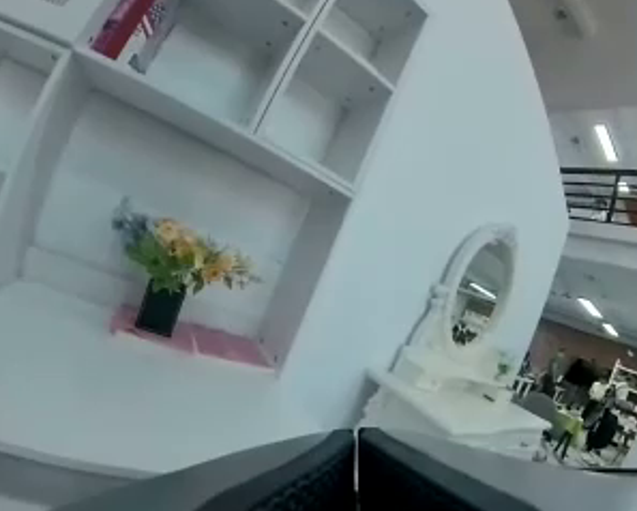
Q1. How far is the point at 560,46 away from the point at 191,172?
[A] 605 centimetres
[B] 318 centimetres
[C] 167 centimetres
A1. [A] 605 centimetres

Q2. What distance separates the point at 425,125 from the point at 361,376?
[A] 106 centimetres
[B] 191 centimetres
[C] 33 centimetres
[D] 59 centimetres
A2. [A] 106 centimetres

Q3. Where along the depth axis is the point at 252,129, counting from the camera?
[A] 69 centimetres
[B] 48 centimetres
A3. [A] 69 centimetres

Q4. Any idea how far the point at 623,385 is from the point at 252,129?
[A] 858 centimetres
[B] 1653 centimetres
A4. [A] 858 centimetres

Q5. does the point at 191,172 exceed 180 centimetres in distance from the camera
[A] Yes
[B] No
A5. [B] No

